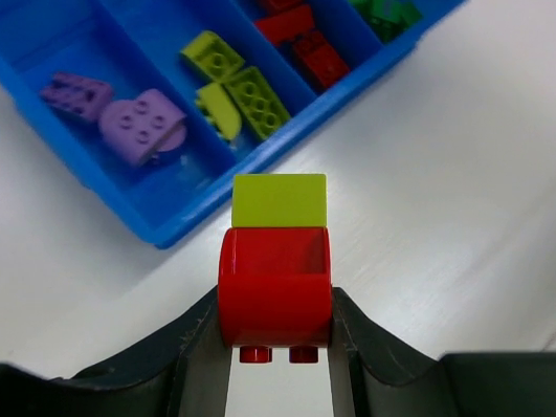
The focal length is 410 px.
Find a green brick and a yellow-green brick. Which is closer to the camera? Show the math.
Green brick: at (208, 53), depth ≈ 35.5 cm
Yellow-green brick: at (279, 200), depth ≈ 13.9 cm
Comparison: 13.9 < 35.5
Closer to the camera: yellow-green brick
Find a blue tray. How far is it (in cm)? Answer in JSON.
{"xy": [123, 39], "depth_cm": 31.7}
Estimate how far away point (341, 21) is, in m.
0.366
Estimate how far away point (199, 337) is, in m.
0.095
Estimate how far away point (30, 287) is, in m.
0.313
